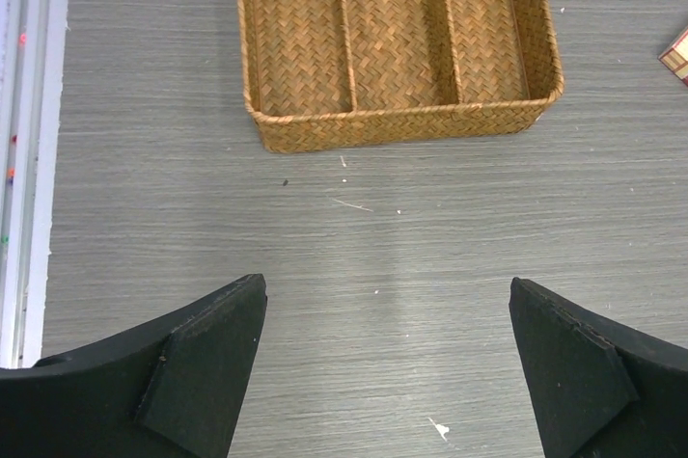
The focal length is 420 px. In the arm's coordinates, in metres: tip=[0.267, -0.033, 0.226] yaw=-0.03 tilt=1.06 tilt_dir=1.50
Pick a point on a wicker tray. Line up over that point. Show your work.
Wicker tray: pixel (371, 71)
Where the gripper would land: (367, 300)
Offset right in the image ~ 0.001 m
Offset up in the image ~ 0.209 m
Image right, in the arm's axes = (cos(yaw), sin(yaw)) = (cos(-0.03), sin(-0.03)) = (1.000, -0.030)
Image up, in the arm's axes = (-sin(yaw), cos(yaw)) = (0.030, 1.000)
Move = offset right * image right + offset up * image up = 0.001 * (1.000, -0.030) + 0.209 * (0.030, 1.000) = (0.007, 0.209) m
Target = tip + move = (0.267, -0.033) + (0.007, 0.209) = (0.274, 0.176) m
Length of the move = sqrt(0.007**2 + 0.209**2) = 0.209 m
Lined up before the move (within 0.02 m)? 0.209 >= 0.02, so no
